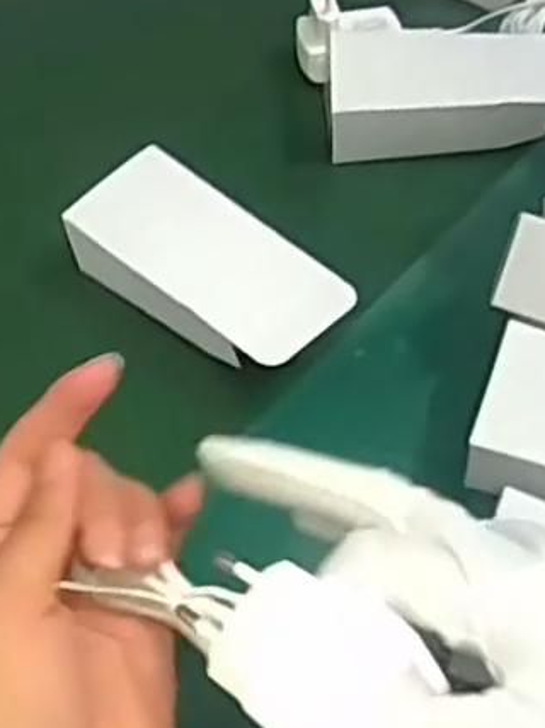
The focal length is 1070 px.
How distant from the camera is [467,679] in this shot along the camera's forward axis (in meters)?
0.272

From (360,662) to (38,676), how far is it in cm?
8.0

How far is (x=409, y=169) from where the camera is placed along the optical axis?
1.969 ft

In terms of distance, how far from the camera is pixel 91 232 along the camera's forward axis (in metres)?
0.511

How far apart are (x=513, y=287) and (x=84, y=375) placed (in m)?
0.229

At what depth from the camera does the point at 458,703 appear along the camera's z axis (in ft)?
0.881

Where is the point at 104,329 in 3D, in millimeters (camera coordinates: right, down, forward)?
(-88, -18, 556)

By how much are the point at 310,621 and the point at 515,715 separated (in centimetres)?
5.3

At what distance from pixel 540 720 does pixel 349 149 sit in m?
0.378

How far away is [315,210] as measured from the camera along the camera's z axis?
1.980 feet

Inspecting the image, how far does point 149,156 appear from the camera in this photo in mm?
543

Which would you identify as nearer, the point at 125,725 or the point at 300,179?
the point at 125,725

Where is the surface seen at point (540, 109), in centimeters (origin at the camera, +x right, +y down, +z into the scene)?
(14.2, -13.5, 57.0)

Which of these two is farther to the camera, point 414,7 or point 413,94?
point 414,7

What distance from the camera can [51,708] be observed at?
26.9 centimetres

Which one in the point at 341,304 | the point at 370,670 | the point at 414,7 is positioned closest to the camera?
the point at 370,670

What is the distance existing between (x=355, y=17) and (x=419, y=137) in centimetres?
10.8

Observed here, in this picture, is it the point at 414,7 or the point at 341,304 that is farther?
the point at 414,7

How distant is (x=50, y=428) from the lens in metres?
0.306

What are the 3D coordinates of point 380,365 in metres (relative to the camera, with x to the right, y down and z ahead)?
(0.051, 0.000, 0.516)

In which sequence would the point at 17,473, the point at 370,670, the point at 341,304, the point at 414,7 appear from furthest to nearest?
the point at 414,7 → the point at 341,304 → the point at 17,473 → the point at 370,670

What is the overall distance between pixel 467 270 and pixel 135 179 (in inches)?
6.72

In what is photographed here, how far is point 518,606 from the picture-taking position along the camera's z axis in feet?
0.921
